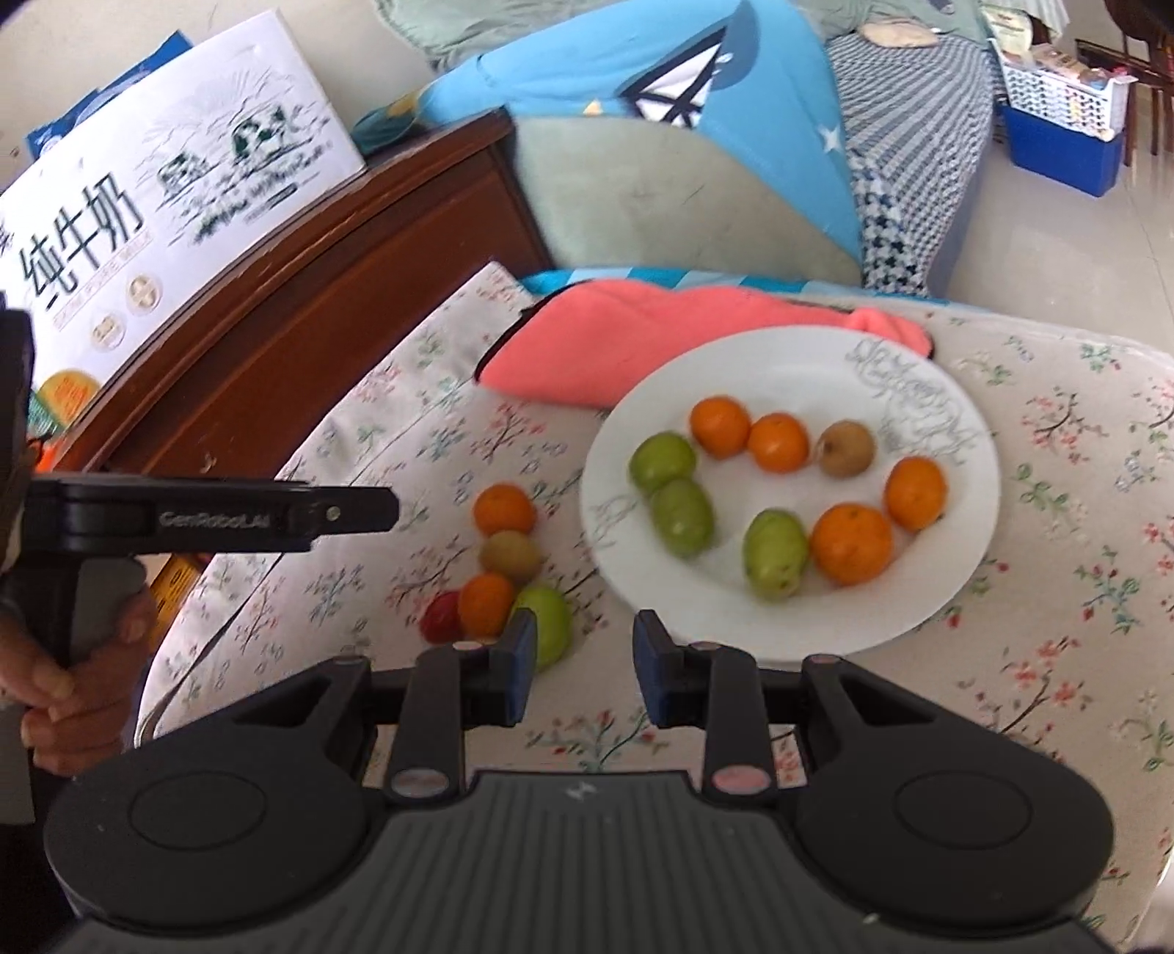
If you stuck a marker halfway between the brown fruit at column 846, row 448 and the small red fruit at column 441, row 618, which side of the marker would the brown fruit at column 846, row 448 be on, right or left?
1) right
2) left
1
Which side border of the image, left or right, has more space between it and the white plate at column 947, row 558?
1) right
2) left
2
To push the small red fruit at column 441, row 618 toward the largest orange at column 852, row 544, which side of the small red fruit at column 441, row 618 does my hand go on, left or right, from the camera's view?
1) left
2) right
1
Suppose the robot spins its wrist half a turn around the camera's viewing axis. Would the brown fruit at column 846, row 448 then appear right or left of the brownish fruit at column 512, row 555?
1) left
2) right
1
